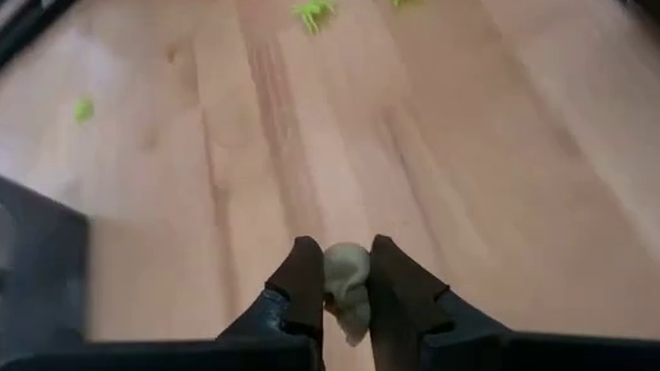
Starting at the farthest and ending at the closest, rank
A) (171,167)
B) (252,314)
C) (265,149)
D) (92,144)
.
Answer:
(92,144)
(171,167)
(265,149)
(252,314)

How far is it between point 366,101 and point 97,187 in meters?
0.24

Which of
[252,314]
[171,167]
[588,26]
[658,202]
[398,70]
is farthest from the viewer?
[171,167]

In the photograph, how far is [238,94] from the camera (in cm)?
28.8

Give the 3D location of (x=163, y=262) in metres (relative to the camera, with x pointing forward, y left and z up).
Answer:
(0.261, 0.109, -0.050)

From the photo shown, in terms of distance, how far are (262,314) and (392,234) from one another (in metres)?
0.14

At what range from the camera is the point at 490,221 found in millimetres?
178

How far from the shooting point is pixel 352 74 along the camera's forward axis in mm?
244

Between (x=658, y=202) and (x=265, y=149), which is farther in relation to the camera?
(x=265, y=149)

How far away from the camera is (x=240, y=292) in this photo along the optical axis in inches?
8.79

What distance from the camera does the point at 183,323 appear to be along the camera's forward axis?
0.23m

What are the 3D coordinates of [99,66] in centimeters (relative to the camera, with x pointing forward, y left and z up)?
(41.0, 23.7, 12.3)

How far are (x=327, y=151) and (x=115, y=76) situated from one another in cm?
27.2

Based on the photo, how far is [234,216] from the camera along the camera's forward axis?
247 mm

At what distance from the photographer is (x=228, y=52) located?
1.021 feet

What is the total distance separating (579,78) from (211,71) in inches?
9.44

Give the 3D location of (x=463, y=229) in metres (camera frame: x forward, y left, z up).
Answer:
(0.182, -0.057, -0.019)

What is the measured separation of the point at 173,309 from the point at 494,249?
18.2cm

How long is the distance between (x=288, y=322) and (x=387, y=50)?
8.08 inches

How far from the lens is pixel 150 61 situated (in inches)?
14.30

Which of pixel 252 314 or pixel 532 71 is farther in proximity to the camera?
pixel 532 71

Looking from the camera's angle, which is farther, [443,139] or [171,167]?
[171,167]

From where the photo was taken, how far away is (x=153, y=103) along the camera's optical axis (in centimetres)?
33.6
